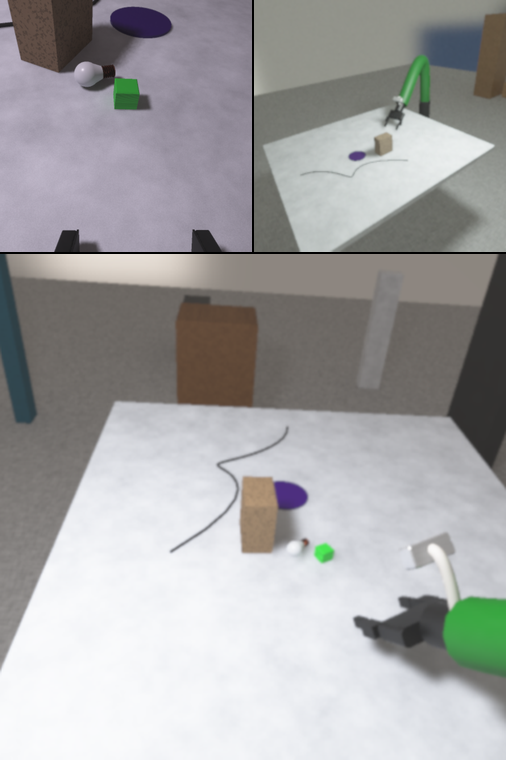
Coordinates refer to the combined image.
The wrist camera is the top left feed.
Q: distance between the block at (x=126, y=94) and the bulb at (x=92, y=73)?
Close to 4.4 centimetres.

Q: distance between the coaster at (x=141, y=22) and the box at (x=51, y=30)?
Close to 17.5 centimetres.

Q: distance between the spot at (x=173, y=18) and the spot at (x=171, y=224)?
Close to 33.7 centimetres.

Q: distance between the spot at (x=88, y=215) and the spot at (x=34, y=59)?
Close to 18.8 centimetres.

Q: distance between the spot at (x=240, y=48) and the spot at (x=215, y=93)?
Close to 12.2 centimetres.

